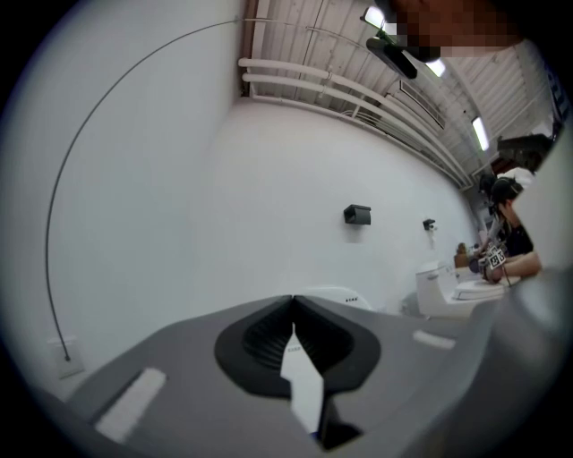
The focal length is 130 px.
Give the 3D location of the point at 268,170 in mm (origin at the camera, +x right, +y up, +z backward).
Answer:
(-137, 404, -879)

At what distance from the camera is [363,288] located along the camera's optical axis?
0.777 metres

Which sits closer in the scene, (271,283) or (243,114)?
(271,283)

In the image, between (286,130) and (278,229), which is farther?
(286,130)

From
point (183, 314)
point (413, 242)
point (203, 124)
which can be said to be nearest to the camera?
point (183, 314)

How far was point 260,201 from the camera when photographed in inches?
31.44

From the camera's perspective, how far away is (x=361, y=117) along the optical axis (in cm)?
133.7

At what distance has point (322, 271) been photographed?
754mm

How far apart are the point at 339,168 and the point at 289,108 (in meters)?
0.932

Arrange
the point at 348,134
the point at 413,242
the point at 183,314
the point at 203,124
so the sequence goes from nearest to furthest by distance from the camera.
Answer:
1. the point at 183,314
2. the point at 203,124
3. the point at 413,242
4. the point at 348,134

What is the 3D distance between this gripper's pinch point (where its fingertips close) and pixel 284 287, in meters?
0.627

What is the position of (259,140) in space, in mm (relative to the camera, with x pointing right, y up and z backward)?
(-230, 702, -949)

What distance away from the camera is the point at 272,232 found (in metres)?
0.759

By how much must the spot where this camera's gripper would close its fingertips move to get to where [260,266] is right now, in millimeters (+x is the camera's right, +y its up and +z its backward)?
(-151, -143, -580)

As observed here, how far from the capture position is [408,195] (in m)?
1.201

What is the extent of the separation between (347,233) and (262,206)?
0.585 metres

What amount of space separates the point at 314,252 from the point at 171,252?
778 millimetres

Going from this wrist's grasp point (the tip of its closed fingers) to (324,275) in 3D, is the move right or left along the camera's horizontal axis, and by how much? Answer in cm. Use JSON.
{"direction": "right", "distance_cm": 20.3}

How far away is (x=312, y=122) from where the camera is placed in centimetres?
117.8

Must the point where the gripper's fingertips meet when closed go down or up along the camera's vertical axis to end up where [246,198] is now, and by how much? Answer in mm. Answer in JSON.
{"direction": "up", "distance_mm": 241}

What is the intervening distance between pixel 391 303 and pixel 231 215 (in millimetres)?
1271

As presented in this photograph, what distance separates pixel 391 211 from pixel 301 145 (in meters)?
0.991

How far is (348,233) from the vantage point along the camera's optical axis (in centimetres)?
87.1

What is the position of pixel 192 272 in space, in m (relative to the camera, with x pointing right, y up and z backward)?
(-0.496, -0.225, -0.595)

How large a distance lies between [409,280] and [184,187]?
70.79 inches

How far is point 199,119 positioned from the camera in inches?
24.02

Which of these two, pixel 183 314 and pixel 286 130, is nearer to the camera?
pixel 183 314
